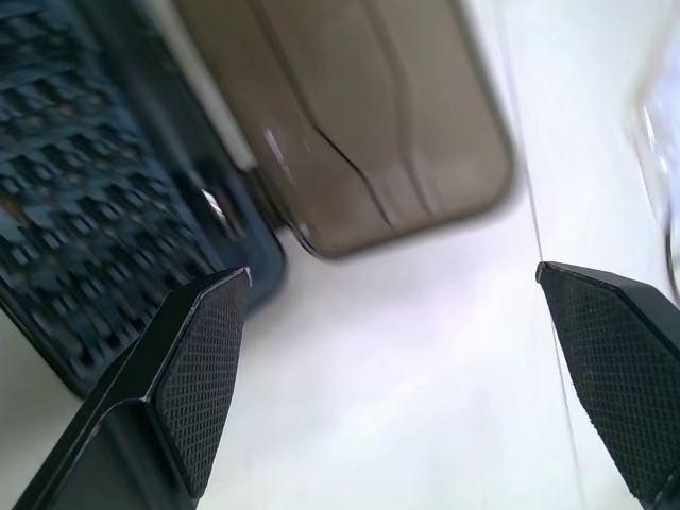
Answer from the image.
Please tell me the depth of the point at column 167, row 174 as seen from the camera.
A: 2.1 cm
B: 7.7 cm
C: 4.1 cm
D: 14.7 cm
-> D
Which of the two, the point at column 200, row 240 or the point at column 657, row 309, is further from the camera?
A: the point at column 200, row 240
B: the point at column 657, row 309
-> A
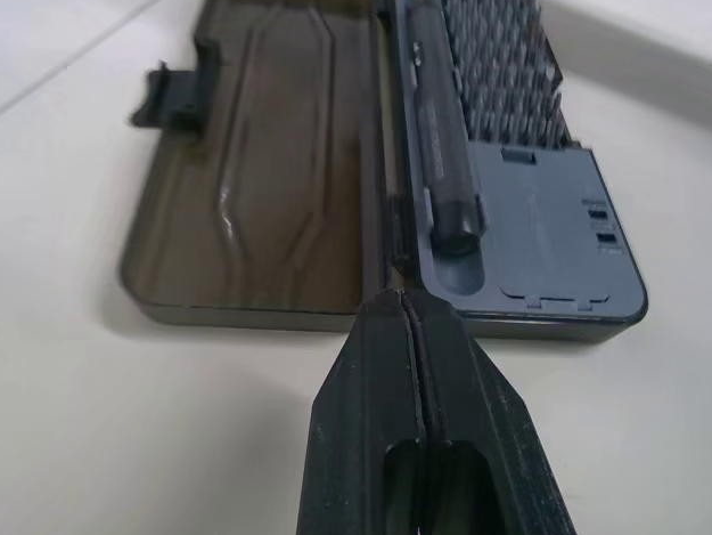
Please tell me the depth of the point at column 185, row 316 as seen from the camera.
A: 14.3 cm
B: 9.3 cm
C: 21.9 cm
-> A
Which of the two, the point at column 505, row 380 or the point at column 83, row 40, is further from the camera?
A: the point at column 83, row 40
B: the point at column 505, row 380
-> A
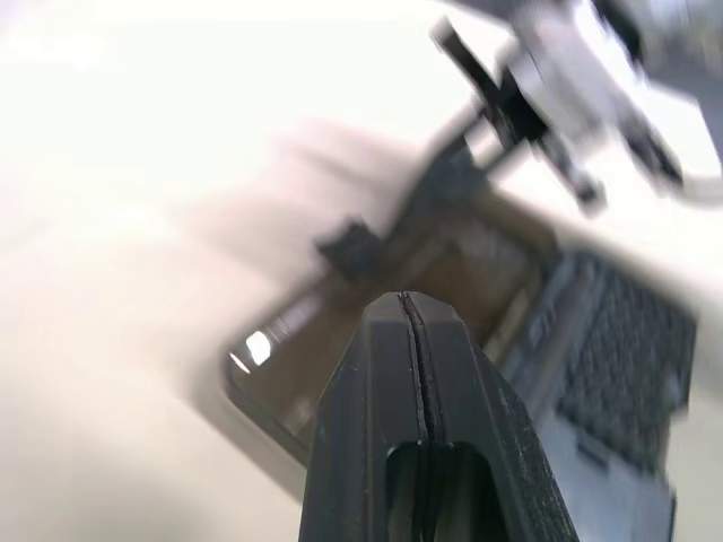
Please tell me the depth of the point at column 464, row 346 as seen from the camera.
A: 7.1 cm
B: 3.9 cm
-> A
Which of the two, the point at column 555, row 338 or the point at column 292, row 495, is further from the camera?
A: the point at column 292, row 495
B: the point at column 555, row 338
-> B
